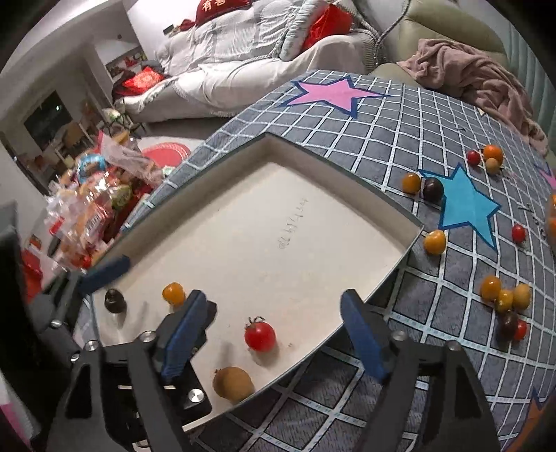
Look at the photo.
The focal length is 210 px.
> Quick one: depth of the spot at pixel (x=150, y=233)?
Approx. 8.7in.
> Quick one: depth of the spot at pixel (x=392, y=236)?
Approx. 6.6in.
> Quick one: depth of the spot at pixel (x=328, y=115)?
Approx. 11.7in.
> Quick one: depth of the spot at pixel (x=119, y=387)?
Approx. 2.4in.
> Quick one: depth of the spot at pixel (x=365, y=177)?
Approx. 8.4in.
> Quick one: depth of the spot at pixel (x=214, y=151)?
Approx. 11.9in.
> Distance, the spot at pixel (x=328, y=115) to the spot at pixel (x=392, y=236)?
Approx. 9.3in.
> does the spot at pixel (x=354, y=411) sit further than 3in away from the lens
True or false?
True.
